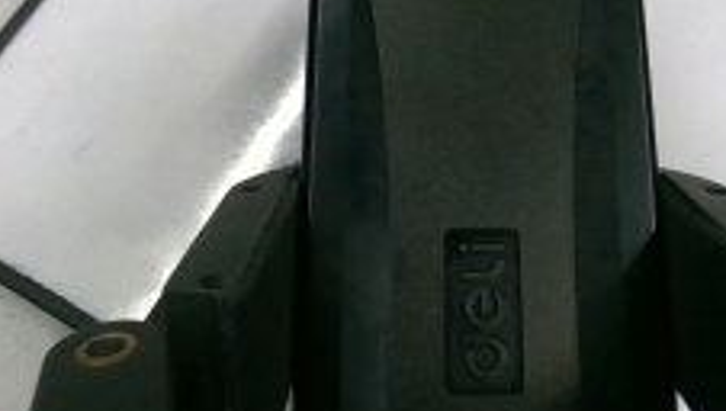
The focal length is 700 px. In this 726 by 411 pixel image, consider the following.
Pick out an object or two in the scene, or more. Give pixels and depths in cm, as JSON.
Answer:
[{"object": "whiteboard eraser", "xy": [480, 191], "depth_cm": 8.2}]

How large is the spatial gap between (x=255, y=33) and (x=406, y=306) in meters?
0.085

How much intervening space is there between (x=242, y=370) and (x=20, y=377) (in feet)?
0.272

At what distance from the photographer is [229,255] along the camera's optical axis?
7.4cm

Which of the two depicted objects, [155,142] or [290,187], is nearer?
[290,187]

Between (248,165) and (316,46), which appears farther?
(248,165)

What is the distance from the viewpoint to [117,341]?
0.225 ft

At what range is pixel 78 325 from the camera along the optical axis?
0.435ft

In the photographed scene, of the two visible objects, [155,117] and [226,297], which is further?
[155,117]

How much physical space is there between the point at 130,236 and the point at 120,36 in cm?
4.3

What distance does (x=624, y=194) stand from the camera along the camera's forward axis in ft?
0.268

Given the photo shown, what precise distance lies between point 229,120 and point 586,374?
8.9cm

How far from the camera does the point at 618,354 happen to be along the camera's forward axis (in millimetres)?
77

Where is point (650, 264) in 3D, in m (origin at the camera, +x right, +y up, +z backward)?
(0.034, -0.007, -0.080)

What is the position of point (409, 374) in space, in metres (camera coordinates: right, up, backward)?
(0.005, -0.018, -0.077)

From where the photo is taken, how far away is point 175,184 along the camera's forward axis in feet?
0.451

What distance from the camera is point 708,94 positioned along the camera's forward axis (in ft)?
0.436

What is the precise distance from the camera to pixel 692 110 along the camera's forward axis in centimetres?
13.3
